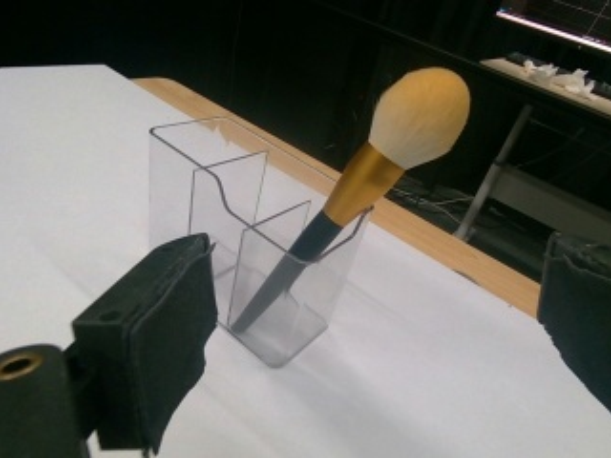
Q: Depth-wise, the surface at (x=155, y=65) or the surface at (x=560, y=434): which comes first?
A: the surface at (x=560, y=434)
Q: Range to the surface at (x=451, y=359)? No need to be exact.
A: approx. 12 inches
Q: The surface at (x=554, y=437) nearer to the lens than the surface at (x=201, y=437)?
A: no
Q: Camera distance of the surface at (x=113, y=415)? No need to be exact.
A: approx. 3 inches
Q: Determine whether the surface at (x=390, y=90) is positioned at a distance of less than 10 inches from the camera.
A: yes
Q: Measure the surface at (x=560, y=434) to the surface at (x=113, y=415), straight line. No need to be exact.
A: approx. 12 inches
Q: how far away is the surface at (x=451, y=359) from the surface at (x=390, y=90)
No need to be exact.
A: approx. 8 inches
